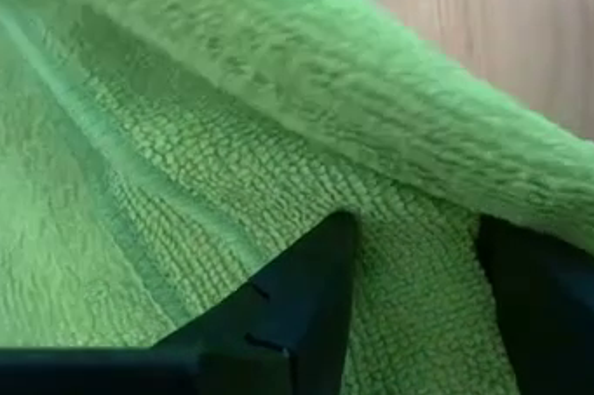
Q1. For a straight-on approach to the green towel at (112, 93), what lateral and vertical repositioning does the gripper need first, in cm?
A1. left: 6.3 cm; up: 2.7 cm

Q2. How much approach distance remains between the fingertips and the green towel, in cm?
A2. 1.7 cm

